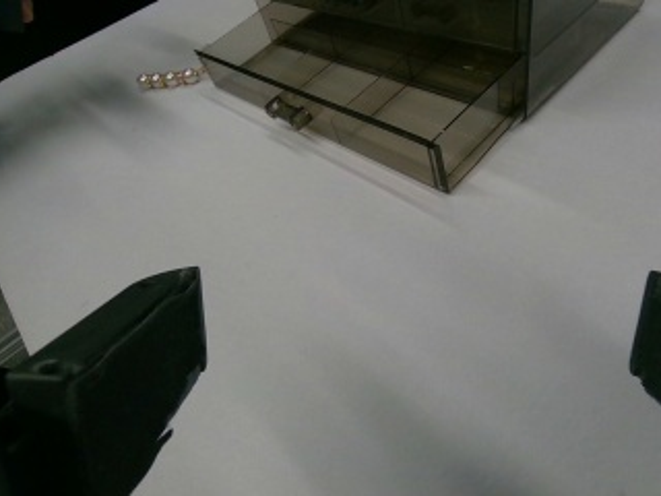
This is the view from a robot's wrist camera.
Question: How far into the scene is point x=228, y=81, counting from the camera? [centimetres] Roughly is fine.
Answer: It's about 32 cm away.

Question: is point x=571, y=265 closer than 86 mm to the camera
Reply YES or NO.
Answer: NO

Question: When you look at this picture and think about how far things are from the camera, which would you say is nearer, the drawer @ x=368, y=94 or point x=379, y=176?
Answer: Closer: point x=379, y=176

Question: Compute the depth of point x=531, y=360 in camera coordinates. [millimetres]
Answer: Estimated at 153 mm.

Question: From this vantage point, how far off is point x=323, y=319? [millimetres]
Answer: About 192 mm.

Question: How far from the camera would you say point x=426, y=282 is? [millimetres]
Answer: It's about 186 mm away.

